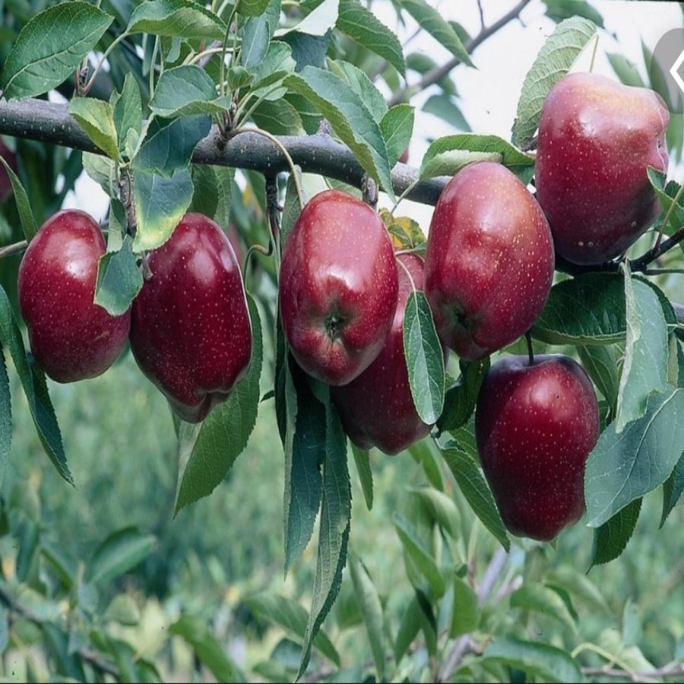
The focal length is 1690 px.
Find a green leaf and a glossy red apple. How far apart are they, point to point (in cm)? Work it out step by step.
Green leaf: at (329, 531), depth ≈ 68.1 cm
Glossy red apple: at (193, 318), depth ≈ 66.2 cm
Offset across the image ≈ 10.0 cm
Depth offset = 68.1 − 66.2 = 1.9 cm
Total distance = √(offset across the image² + depth offset²) = √(10.0² + 1.9²) = 10.2 cm
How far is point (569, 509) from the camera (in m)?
0.707
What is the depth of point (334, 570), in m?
0.669
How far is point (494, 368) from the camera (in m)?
0.719
